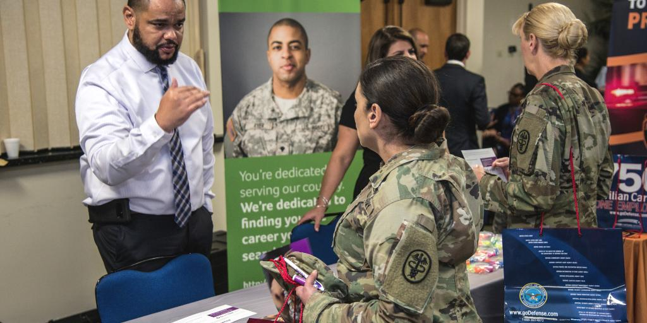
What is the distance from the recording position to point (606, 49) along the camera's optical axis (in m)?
8.80

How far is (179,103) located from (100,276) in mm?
2009

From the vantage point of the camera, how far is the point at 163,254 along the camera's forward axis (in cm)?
236

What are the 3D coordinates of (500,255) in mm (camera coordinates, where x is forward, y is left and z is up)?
(2473, -734, -391)

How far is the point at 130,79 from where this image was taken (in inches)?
92.0

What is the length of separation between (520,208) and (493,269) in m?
0.28

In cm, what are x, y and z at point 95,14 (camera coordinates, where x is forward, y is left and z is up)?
(351, 134, 86)

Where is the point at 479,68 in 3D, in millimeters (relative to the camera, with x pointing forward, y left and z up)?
(6133, -1606, 957)

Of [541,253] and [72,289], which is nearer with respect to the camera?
[541,253]

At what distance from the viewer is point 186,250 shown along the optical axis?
248 centimetres

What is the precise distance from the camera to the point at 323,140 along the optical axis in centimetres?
340

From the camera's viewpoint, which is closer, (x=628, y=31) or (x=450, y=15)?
(x=628, y=31)

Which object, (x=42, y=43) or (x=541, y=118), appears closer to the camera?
(x=541, y=118)

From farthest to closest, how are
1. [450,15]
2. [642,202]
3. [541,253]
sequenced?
[450,15] > [642,202] > [541,253]

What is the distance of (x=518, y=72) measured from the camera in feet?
26.7

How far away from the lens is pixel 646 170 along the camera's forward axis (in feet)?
10.2

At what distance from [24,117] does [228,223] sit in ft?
4.07

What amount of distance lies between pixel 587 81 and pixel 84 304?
13.4 ft

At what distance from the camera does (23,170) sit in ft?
10.6

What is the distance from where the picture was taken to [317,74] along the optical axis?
133 inches

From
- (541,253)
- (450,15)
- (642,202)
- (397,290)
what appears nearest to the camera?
(397,290)

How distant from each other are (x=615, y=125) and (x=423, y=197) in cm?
254

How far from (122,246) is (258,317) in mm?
723
